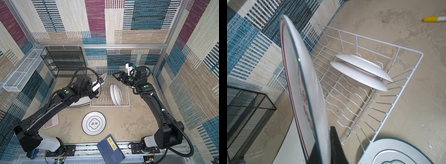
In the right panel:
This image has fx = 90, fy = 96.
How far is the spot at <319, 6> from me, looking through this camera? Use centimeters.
51.0 centimeters
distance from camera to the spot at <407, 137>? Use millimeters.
307 millimeters
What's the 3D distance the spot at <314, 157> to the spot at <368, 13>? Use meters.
0.628 meters
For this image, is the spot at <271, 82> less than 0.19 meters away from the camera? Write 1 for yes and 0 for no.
0
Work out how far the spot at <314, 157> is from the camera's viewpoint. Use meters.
0.060 meters
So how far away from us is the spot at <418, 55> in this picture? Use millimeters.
370 millimeters
